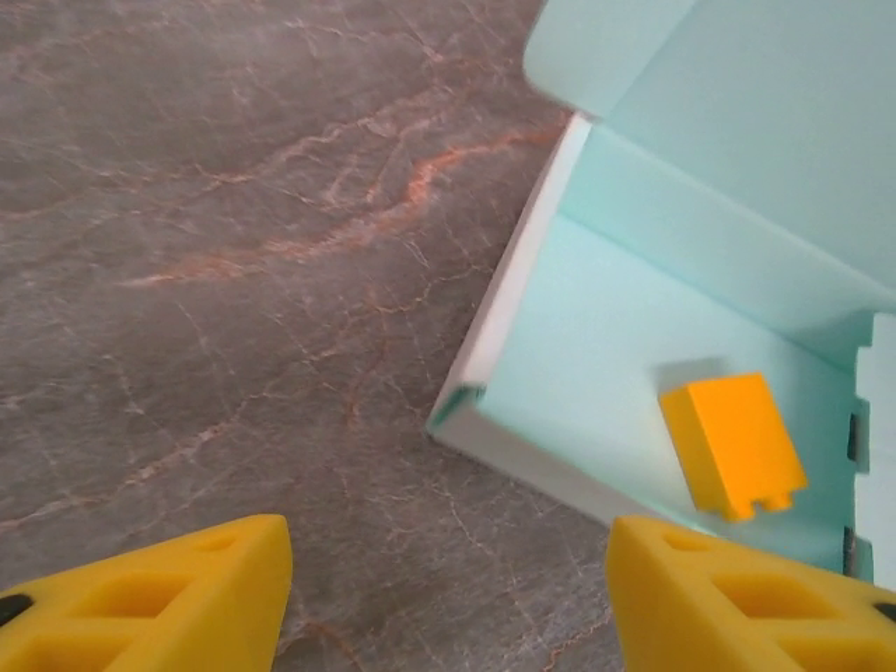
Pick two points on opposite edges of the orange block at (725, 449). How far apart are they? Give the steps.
Physical size ≈ 3.5 cm
Opposite edges: (680, 466), (784, 428)
Apparent size = √((784 − 680)² + (466 − 428)²) = 111 px
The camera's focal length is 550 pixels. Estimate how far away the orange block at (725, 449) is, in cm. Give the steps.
Depth = focal length × physical size / apparent size = 550 × 3.5 / 111 = 17.3 cm
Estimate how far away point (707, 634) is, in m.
0.060
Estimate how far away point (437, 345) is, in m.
0.173
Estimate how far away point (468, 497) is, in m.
0.157
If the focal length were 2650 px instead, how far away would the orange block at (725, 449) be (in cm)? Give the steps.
Depth = focal length × physical size / apparent size = 2650 × 3.5 / 111 = 83.6 cm
